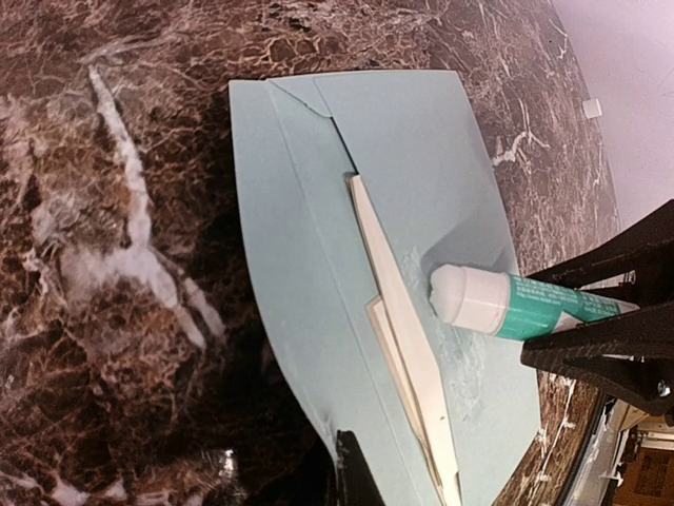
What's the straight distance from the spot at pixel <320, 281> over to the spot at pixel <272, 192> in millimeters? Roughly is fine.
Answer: 27 mm
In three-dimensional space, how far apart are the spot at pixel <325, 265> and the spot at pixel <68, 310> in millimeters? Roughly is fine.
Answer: 65 mm
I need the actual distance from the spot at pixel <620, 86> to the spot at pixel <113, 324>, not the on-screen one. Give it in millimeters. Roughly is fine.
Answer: 688 mm
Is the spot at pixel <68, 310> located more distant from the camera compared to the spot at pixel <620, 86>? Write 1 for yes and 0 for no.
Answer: 0
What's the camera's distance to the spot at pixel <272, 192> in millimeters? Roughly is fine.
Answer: 90 mm
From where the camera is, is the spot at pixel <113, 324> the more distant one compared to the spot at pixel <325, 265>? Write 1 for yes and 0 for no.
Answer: 0
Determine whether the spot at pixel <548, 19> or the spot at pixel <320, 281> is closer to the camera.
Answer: the spot at pixel <320, 281>
